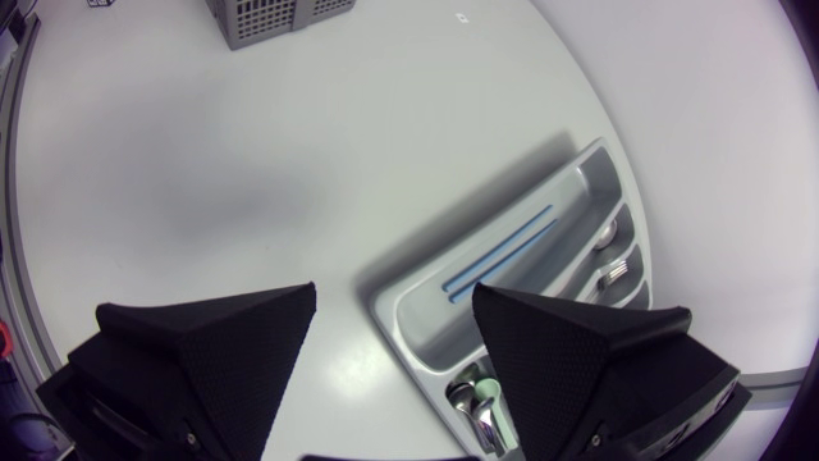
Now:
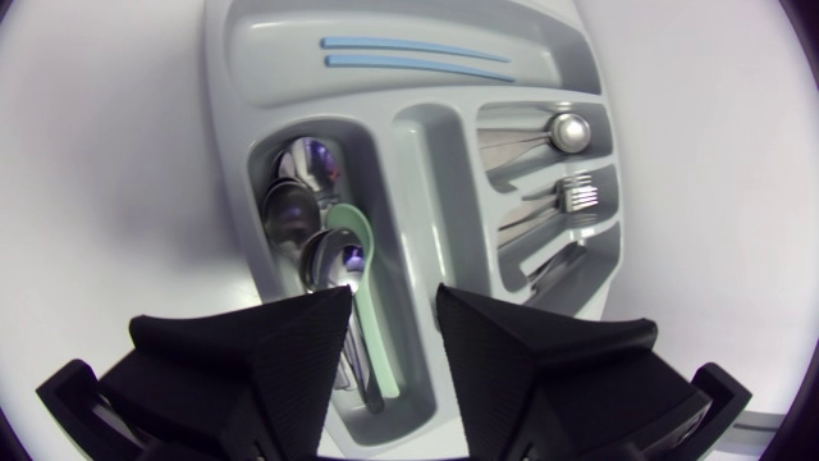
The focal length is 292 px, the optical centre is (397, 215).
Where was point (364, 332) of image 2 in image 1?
[501, 423]
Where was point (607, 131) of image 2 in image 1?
[629, 219]
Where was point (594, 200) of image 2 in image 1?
[625, 269]
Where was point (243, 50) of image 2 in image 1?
[400, 316]
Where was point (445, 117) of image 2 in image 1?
hidden
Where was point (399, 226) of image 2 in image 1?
hidden
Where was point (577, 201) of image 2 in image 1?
[613, 277]
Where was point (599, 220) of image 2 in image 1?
[630, 289]
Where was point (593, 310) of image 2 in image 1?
hidden
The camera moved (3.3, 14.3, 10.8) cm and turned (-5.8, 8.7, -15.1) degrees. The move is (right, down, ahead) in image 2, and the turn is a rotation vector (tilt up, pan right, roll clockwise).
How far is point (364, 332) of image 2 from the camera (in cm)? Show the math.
In image 1: (501, 423)
Lens distortion: too large to triangulate
Estimated depth ≈ 15.9 cm
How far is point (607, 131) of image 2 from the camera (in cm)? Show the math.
In image 1: (629, 219)
Lens distortion: too large to triangulate
Estimated depth ≈ 25.2 cm
